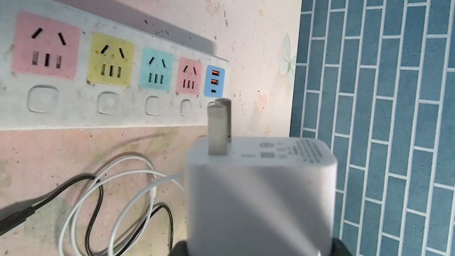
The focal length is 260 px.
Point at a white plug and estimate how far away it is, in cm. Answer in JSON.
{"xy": [260, 183], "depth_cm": 7.8}
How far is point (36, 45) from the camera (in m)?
0.158
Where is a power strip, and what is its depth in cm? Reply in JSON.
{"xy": [7, 59], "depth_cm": 14.7}
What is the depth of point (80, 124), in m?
0.184
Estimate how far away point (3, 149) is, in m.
0.173
